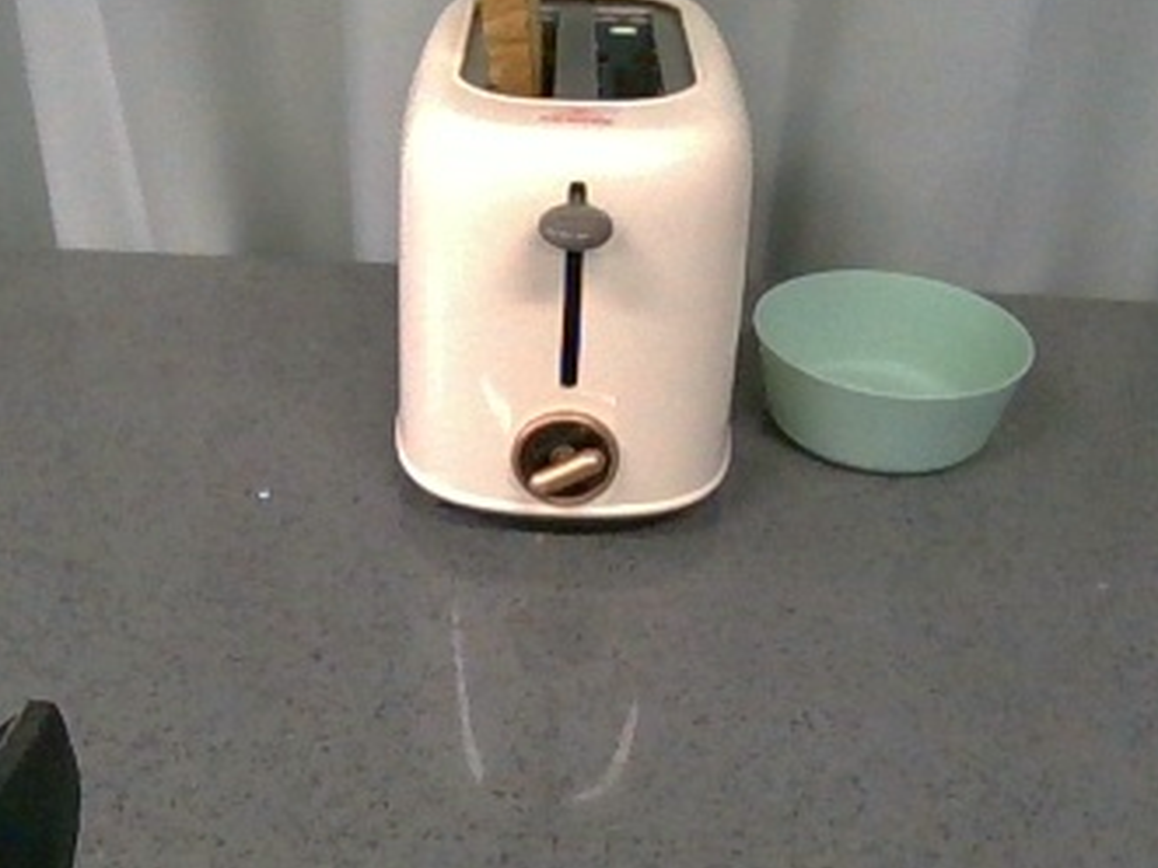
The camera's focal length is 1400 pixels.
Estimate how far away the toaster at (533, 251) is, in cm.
50.2
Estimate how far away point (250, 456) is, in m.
0.599
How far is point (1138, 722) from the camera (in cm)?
46.6
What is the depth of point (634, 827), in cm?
42.0
